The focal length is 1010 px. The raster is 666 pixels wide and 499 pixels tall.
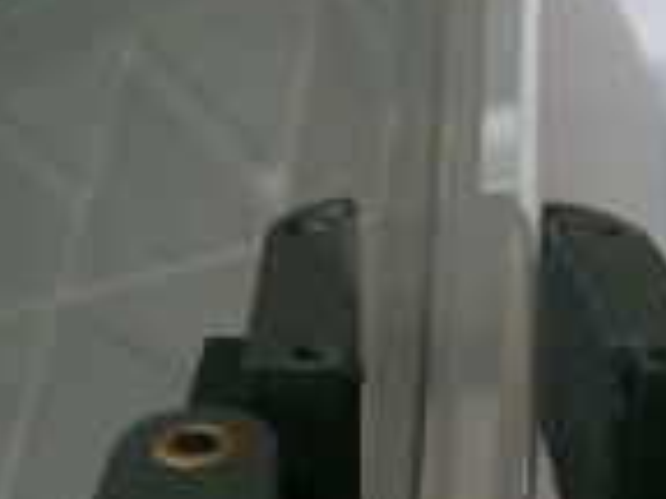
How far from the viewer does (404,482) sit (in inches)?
3.46

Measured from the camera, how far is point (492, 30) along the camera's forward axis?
0.122 metres

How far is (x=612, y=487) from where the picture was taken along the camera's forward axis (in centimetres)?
7.6

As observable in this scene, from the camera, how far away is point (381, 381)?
9.3 centimetres

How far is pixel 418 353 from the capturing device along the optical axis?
0.307 feet

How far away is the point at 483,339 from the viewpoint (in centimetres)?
9.3

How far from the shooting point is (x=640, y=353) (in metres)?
0.075

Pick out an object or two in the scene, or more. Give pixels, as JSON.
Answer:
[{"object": "lid", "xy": [85, 214]}]

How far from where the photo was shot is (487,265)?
0.096 metres
